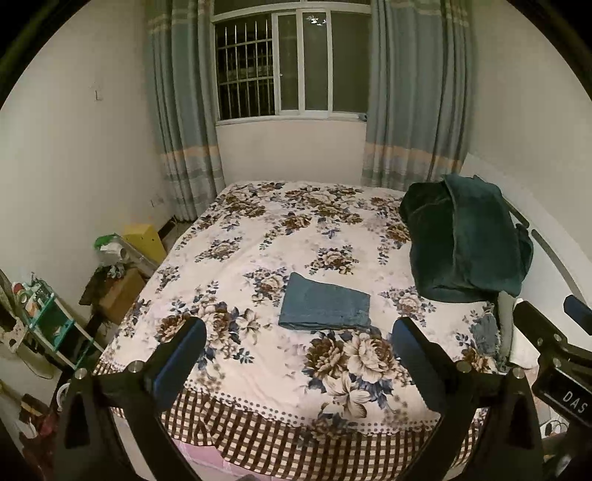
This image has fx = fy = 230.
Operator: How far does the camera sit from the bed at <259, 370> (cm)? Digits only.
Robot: 51.3
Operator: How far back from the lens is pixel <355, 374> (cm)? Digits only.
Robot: 50.7
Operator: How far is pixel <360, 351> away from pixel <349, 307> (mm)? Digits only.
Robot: 137
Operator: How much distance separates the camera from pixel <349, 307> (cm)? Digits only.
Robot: 64.3
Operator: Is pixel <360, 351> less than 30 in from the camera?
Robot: yes
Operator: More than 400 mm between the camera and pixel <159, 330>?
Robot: yes
